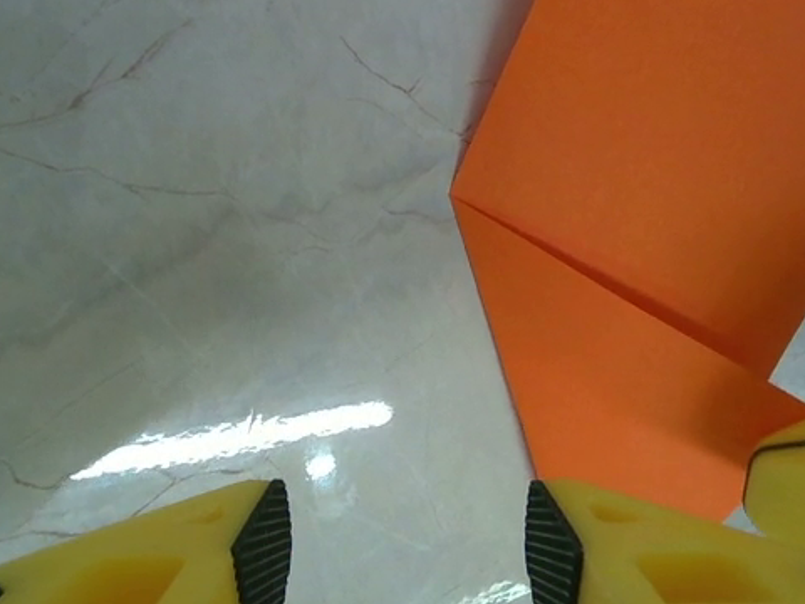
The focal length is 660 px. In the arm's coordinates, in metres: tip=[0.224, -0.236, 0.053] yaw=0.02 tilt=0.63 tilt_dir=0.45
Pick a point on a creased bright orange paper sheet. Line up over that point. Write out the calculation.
Creased bright orange paper sheet: at (725, 67)
Going straight down, the gripper lands at: (294, 419)
Offset right in the picture ~ 0.091 m
Offset up in the picture ~ 0.065 m
Picture right, in the arm's axes = (cos(yaw), sin(yaw)) = (cos(0.02), sin(0.02)) = (1.000, 0.020)
Picture up, in the arm's axes = (-sin(yaw), cos(yaw)) = (-0.020, 1.000)
Move = offset right * picture right + offset up * picture up = 0.091 * (1.000, 0.020) + 0.065 * (-0.020, 1.000) = (0.090, 0.067) m
Target = tip + move = (0.224, -0.236) + (0.090, 0.067) = (0.314, -0.169) m
Distance to move = sqrt(0.090**2 + 0.067**2) = 0.112 m
Lined up already (within 0.02 m)? 0.112 >= 0.02, so no
